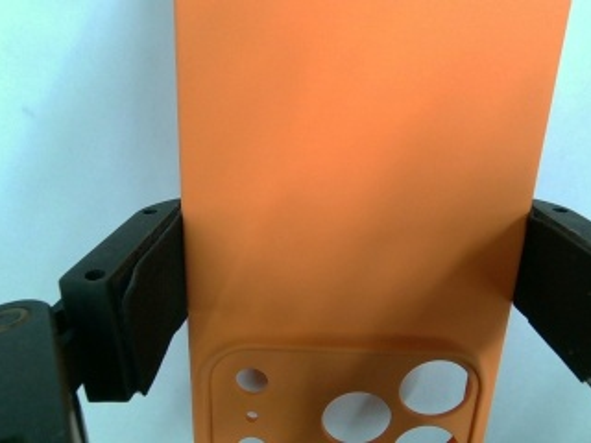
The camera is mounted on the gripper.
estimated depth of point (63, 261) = 5.1 in
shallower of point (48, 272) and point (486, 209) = point (486, 209)
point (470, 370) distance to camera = 3.6 in
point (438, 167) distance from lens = 3.0 in
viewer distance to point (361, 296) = 3.3 in
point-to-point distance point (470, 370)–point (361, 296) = 1.3 in
